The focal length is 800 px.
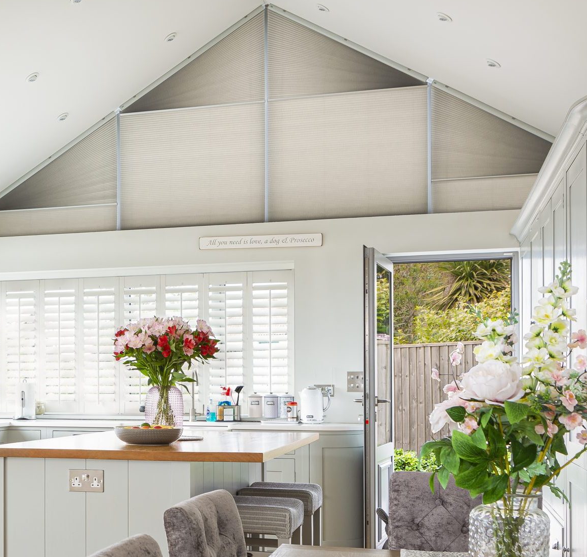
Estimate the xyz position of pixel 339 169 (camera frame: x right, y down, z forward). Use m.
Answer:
(0.33, -0.80, 5.99)

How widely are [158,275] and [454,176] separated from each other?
2.30 m

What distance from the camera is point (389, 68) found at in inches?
237

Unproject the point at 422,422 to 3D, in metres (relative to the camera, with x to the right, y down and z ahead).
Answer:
(1.31, 1.48, 8.21)

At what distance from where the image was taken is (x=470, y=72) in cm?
538

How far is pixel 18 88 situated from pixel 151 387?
8.91 feet

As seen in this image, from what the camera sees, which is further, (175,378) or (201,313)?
(201,313)

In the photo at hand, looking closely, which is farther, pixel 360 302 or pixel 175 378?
pixel 360 302

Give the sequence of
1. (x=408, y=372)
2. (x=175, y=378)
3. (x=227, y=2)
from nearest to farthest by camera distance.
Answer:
(x=175, y=378)
(x=227, y=2)
(x=408, y=372)

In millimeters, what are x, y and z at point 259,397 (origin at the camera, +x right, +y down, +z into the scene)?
(-246, 861, 5717)

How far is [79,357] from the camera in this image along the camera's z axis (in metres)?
6.16

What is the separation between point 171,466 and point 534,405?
78.3 inches

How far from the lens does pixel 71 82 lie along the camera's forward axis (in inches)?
221

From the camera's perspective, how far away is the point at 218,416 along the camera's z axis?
5.70m

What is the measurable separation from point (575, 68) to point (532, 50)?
256 millimetres

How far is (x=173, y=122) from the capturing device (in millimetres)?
6315

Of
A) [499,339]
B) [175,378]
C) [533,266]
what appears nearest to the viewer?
[499,339]

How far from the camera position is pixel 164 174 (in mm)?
6248

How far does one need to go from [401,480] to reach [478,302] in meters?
7.67

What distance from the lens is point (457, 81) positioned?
18.6 ft

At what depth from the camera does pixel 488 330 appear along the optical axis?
1.38 metres

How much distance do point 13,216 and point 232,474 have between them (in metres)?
3.74
